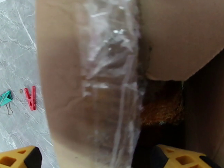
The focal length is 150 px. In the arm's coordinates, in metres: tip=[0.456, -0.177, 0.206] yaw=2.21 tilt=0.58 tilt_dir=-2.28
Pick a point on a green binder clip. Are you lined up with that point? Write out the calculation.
Green binder clip: pixel (5, 98)
Spot straight below the gripper: (111, 116)
Offset right in the image: about -0.267 m
Offset up in the image: about 0.029 m
Image right, in the arm's axes = (cos(yaw), sin(yaw)) = (cos(2.21), sin(2.21)) = (-0.597, 0.803)
Image up, in the arm's axes = (-sin(yaw), cos(yaw)) = (-0.803, -0.597)
Move = offset right * image right + offset up * image up = -0.267 * (-0.597, 0.803) + 0.029 * (-0.803, -0.597) = (0.136, -0.232) m
New position = tip + move = (0.456, -0.177) + (0.136, -0.232) = (0.592, -0.409) m
Distance to move = sqrt(0.136^2 + (-0.232)^2) = 0.269 m
Lined up (within 0.02 m)? 0.269 >= 0.02, so no
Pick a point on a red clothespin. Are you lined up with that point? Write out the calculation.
Red clothespin: pixel (31, 97)
Spot straight below the gripper: (111, 116)
Offset right in the image: about -0.177 m
Offset up in the image: about 0.035 m
Image right, in the arm's axes = (cos(yaw), sin(yaw)) = (cos(2.21), sin(2.21)) = (-0.597, 0.803)
Image up, in the arm's axes = (-sin(yaw), cos(yaw)) = (-0.803, -0.597)
Move = offset right * image right + offset up * image up = -0.177 * (-0.597, 0.803) + 0.035 * (-0.803, -0.597) = (0.078, -0.163) m
New position = tip + move = (0.456, -0.177) + (0.078, -0.163) = (0.534, -0.340) m
Distance to move = sqrt(0.078^2 + (-0.163)^2) = 0.181 m
Lined up (within 0.02 m)? 0.181 >= 0.02, so no
